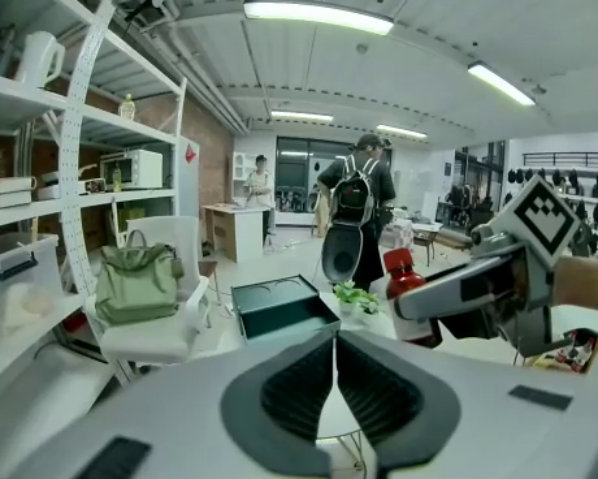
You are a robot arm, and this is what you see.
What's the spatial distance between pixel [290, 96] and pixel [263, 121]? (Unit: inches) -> Approximately 72.5 inches.
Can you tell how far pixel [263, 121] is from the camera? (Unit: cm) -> The camera is 461.3 centimetres from pixel [263, 121].
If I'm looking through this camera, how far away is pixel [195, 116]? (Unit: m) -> Pixel [195, 116] sits about 2.747 metres away.
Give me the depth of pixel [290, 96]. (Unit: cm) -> It's 301.5 centimetres away.
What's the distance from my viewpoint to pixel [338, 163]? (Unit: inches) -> 61.5 inches.
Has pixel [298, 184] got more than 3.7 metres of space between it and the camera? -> yes
